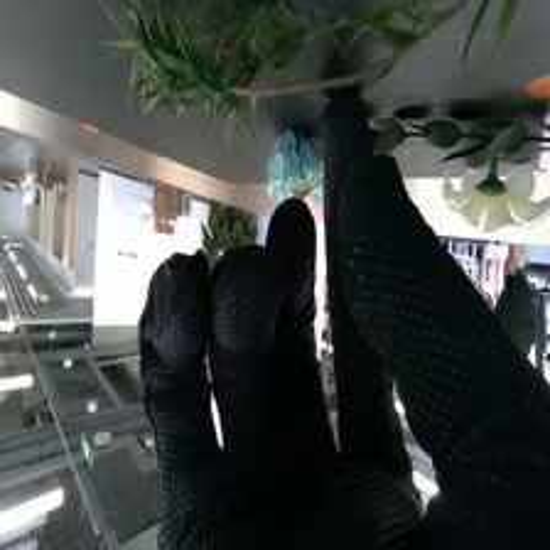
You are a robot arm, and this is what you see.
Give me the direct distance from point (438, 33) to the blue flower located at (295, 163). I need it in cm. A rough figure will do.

9 centimetres

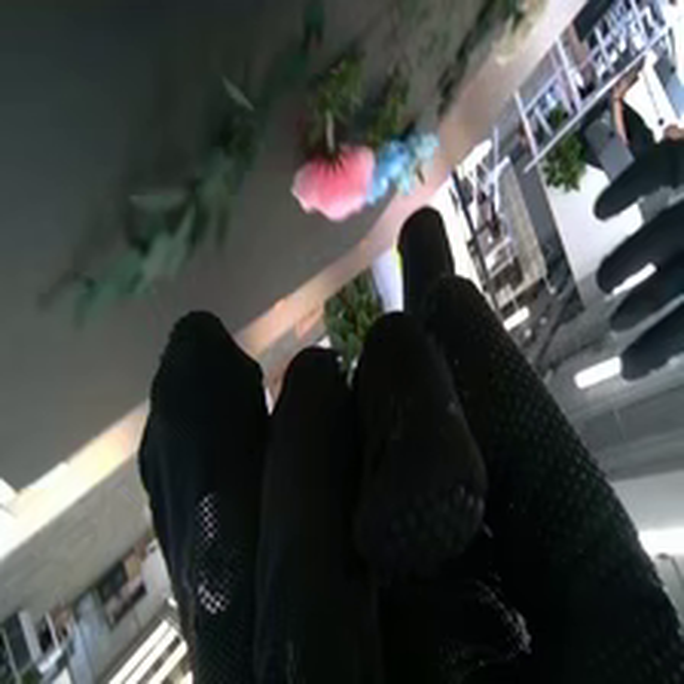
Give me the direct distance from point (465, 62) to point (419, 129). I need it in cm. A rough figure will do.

6 centimetres

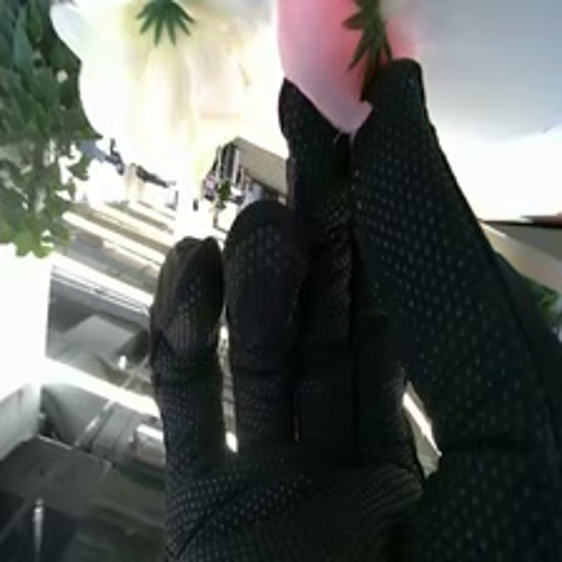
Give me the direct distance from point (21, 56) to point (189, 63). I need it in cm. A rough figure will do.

295 centimetres

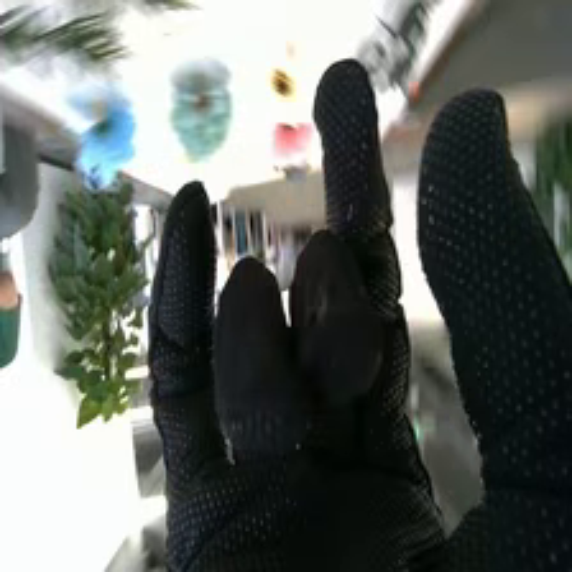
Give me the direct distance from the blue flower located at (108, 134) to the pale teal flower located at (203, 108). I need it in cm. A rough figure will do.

7 centimetres

